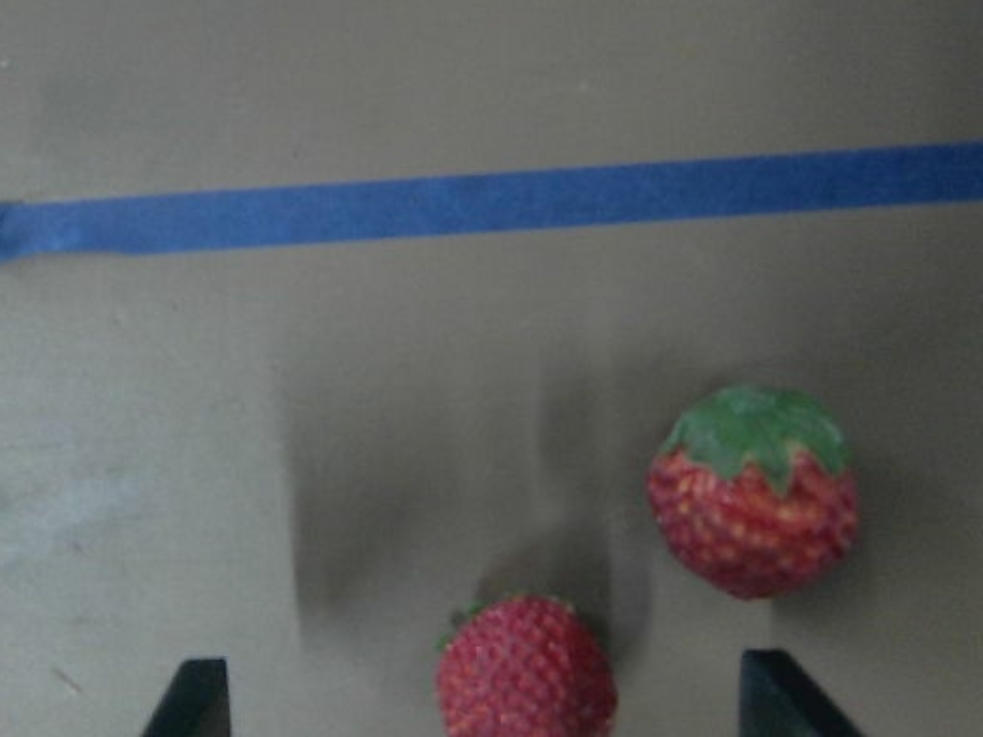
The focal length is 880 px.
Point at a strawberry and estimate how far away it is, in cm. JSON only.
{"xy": [752, 481], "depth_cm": 13.2}
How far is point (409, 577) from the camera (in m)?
0.162
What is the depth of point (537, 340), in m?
0.154
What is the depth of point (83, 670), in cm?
16.5
